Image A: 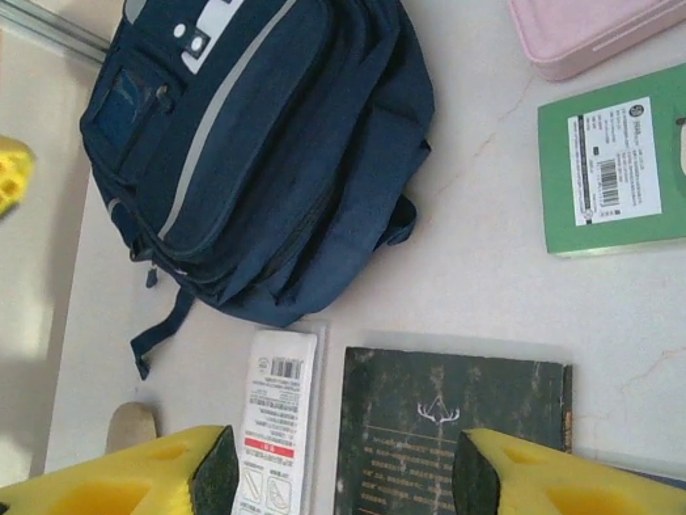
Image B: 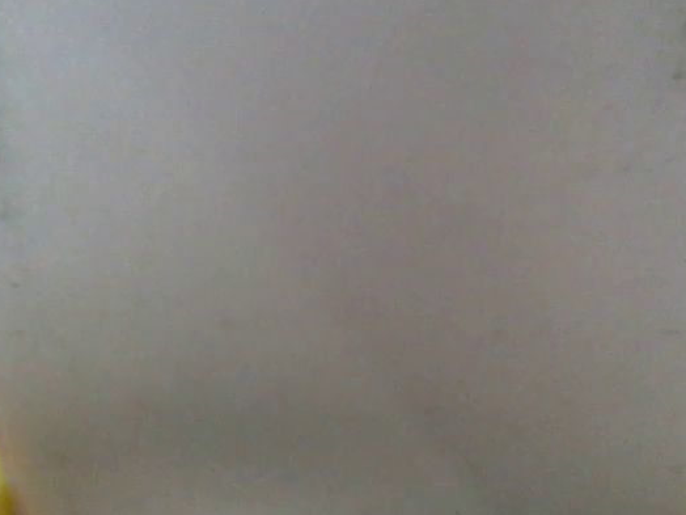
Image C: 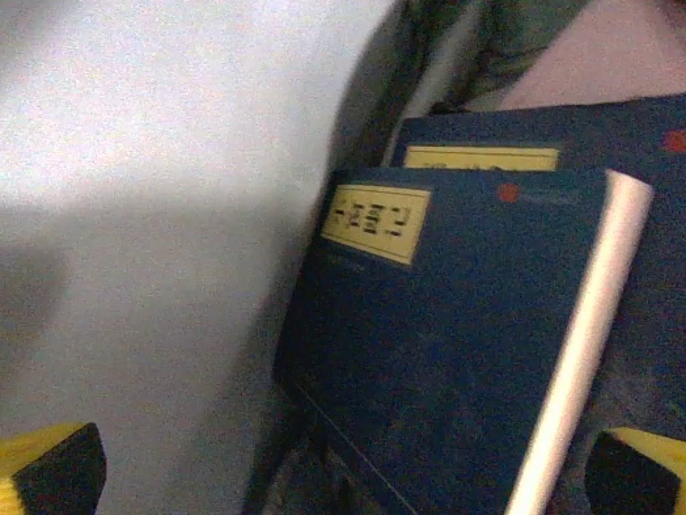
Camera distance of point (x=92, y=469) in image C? 9.0 centimeters
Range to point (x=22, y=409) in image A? 69.0 centimeters
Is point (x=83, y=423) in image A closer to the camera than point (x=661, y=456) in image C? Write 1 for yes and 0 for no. 0
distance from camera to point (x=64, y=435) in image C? 8.3 centimeters
